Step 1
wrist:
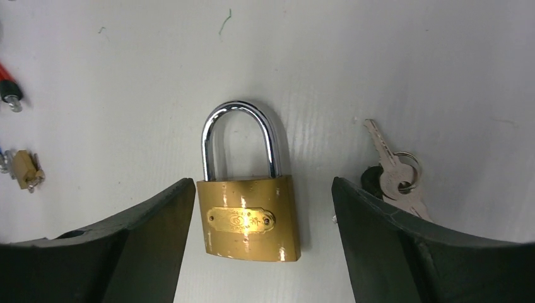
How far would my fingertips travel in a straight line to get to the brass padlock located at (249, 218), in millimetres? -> Around 28 mm.
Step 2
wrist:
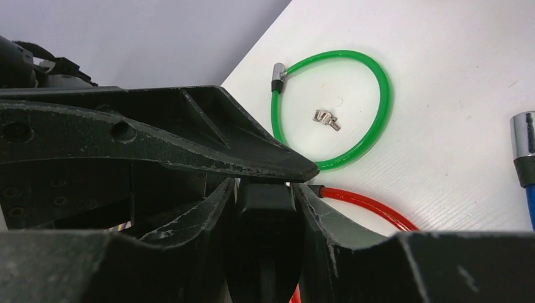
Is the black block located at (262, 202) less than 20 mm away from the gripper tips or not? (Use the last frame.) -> No.
